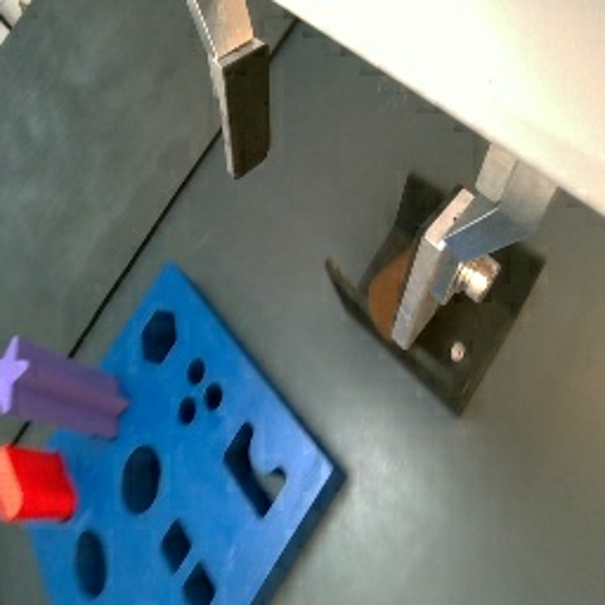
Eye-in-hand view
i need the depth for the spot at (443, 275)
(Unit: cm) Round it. Roughly 11 centimeters.
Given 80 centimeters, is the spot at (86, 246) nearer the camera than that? Yes
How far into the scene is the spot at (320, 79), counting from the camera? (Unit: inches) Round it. Roughly 18 inches from the viewpoint.
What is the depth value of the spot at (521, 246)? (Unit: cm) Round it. Depth: 28 centimeters.
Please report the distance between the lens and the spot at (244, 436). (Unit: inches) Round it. Estimated at 12 inches.
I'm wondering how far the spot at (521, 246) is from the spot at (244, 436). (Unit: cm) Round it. They're about 24 centimeters apart.
